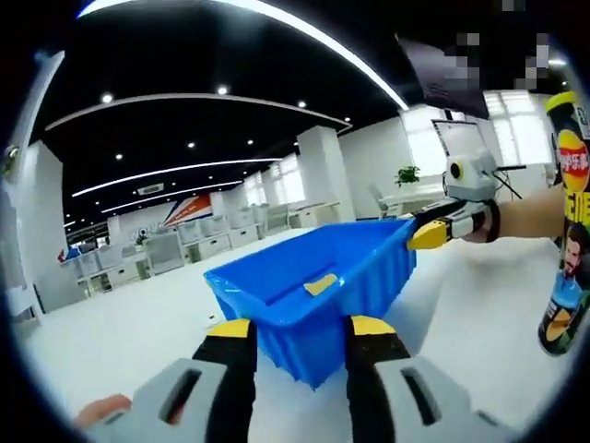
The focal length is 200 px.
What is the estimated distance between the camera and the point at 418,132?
11.916 ft

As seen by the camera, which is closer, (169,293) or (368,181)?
(169,293)

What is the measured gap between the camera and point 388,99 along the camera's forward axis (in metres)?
3.273

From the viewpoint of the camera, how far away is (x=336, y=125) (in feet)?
14.515

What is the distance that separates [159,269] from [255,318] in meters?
2.202

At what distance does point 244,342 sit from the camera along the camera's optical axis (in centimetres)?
7.8

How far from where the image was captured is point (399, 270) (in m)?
0.179

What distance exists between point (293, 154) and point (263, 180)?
4.781 feet

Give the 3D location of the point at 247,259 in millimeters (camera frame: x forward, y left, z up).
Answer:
(222, 65, -41)

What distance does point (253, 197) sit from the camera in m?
6.489

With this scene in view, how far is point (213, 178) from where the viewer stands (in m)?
5.962

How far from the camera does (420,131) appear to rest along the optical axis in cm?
357.8

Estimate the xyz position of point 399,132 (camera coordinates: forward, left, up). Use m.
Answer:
(3.881, -2.358, 2.241)

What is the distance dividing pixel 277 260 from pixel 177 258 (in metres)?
2.057

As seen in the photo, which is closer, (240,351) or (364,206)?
(240,351)

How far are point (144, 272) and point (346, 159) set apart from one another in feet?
16.741
